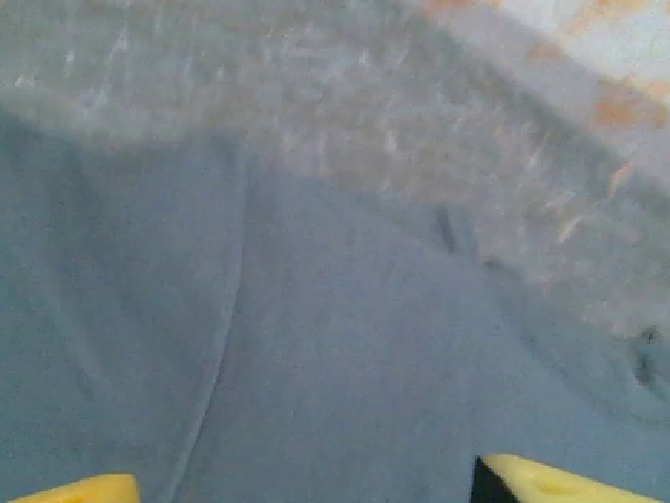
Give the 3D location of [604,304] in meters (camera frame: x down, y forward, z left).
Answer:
(0.035, 0.402, -0.175)

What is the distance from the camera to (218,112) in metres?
0.306

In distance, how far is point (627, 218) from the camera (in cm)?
43.5

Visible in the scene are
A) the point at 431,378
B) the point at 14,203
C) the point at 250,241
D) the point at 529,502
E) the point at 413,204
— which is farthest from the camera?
the point at 413,204

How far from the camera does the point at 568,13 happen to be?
36.6cm

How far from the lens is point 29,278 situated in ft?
0.802

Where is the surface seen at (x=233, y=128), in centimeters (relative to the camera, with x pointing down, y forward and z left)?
(-6.3, 30.8, 5.2)

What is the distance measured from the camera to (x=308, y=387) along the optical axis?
0.291 meters

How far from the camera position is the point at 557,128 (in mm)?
424

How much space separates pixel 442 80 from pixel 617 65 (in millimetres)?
108

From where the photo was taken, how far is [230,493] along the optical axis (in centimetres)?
26.0

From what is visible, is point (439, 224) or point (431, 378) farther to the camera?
point (439, 224)

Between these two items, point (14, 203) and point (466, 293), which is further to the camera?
point (466, 293)

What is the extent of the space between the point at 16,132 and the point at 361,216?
174mm

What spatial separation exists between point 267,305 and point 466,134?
6.98 inches

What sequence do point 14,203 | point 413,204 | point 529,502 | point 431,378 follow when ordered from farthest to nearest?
point 413,204, point 431,378, point 14,203, point 529,502

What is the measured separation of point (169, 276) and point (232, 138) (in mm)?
80

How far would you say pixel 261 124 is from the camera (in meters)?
0.316

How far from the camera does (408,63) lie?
375 mm

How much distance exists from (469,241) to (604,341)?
116 mm

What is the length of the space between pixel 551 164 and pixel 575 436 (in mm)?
174

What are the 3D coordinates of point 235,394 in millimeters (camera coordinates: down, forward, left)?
(66, 273, 46)

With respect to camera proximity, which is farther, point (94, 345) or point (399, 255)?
point (399, 255)
